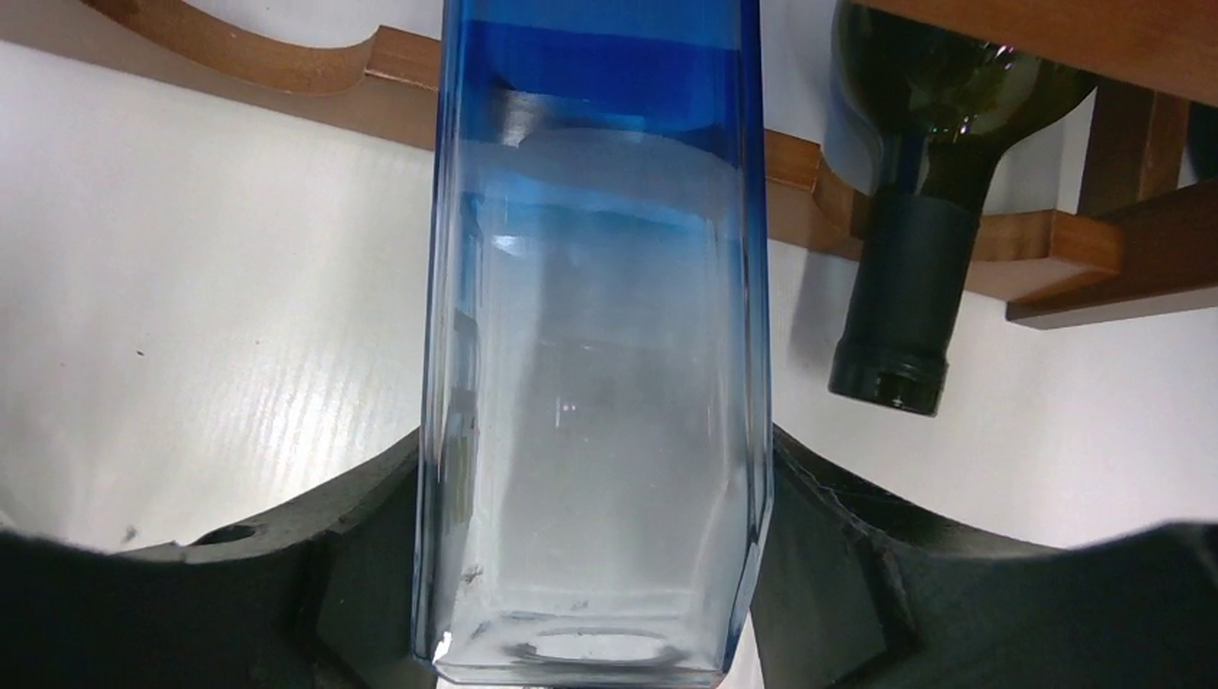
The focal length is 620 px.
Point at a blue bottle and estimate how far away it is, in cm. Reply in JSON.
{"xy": [593, 477], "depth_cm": 11.3}
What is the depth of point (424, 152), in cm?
20.1
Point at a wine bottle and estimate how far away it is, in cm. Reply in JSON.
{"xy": [952, 94], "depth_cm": 15.7}
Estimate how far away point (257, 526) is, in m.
0.08
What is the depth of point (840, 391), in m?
0.17
